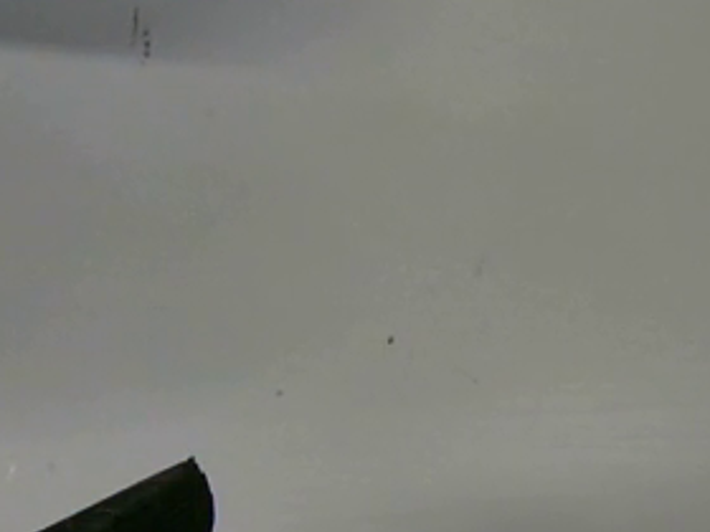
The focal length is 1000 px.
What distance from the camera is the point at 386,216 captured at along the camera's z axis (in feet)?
1.138

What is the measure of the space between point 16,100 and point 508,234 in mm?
162

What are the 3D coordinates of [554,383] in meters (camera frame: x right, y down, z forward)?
(0.071, 0.042, 0.349)

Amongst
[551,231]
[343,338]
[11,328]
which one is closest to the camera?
[11,328]

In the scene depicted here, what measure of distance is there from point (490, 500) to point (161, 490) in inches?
8.47

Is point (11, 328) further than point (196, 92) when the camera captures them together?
No

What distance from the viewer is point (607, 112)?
1.240 feet

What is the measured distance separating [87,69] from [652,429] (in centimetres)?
22.6

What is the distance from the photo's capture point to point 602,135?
1.231 feet

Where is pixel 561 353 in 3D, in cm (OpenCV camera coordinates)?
(7.4, 3.1, 35.2)

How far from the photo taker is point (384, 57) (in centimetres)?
35.9

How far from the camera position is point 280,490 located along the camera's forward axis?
319mm

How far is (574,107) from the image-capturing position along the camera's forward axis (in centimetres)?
37.5

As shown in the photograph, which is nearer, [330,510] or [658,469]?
[330,510]

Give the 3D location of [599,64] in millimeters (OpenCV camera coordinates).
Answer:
(94, -78, 381)

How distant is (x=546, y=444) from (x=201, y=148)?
15.2cm

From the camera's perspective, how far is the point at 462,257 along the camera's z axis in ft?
1.152

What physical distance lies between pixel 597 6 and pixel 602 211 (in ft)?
0.269

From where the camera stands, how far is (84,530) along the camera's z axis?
0.393 ft

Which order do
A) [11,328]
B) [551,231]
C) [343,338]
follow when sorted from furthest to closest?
1. [551,231]
2. [343,338]
3. [11,328]

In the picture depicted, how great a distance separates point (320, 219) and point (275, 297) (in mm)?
31

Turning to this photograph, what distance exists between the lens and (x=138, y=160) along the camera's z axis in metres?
0.331
